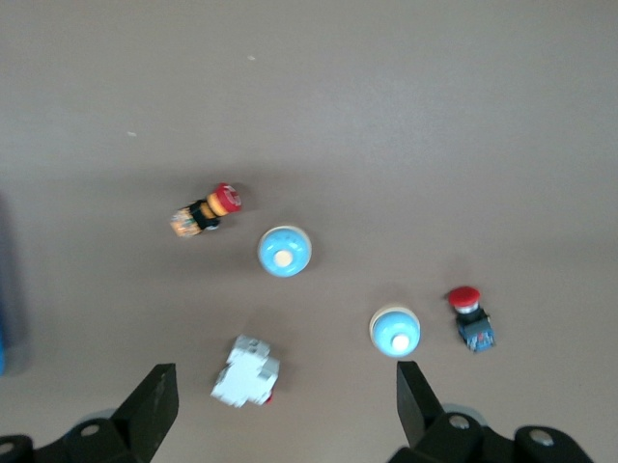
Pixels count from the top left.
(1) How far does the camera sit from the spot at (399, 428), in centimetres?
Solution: 52.2
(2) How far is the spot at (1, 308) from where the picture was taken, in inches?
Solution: 19.3
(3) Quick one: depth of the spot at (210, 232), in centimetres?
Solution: 46.6
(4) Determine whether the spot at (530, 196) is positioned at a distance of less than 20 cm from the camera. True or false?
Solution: False
